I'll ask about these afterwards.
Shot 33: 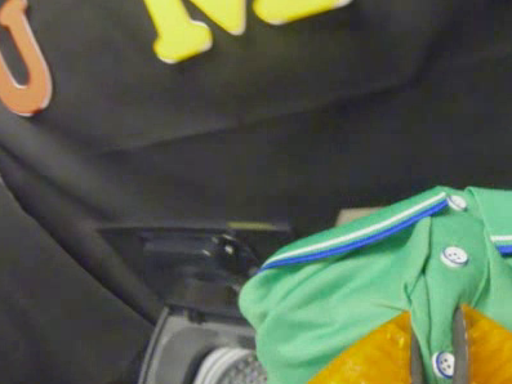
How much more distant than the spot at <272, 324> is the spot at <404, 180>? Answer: Around 58.9 cm
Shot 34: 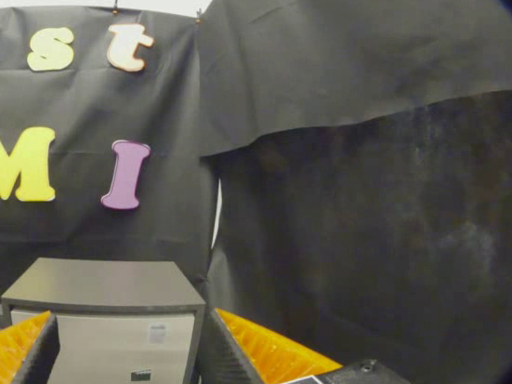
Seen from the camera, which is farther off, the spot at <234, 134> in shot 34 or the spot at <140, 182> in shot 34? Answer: The spot at <140, 182> in shot 34
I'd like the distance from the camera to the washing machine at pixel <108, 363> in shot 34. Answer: Around 47.2 cm
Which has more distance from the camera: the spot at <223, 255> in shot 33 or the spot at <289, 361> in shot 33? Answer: The spot at <223, 255> in shot 33
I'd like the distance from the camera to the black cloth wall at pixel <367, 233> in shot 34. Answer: Around 57.1 cm
